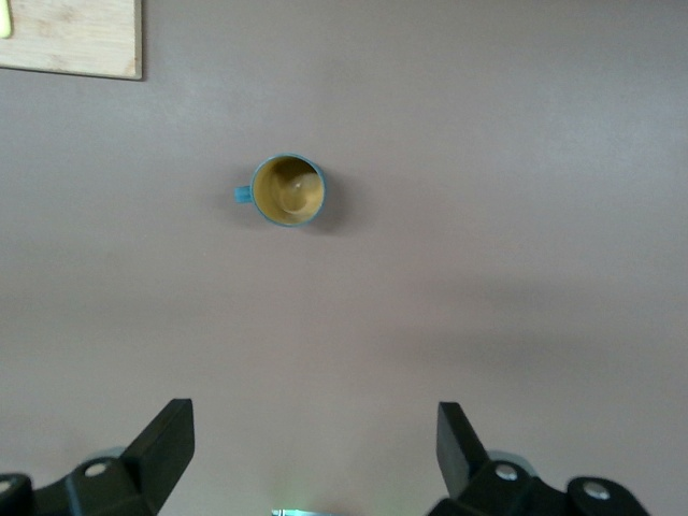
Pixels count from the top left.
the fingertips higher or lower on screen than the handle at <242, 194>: Lower
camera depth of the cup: 0.556 meters
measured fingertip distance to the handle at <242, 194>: 0.368 meters
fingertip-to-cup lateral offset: Left by 0.067 meters
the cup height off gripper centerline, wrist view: Up by 0.105 meters
